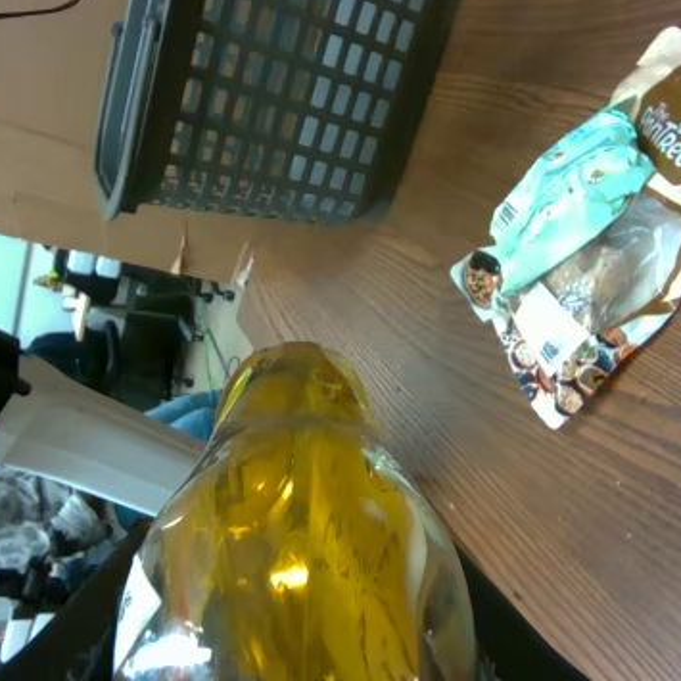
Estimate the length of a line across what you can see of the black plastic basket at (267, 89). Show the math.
True size: about 32.1 cm
Edges: (104, 107), (422, 107)
Size in pixels = 422 - 104 = 318 px
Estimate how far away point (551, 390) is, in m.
0.397
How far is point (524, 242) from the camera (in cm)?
39.0
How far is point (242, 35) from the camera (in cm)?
50.8
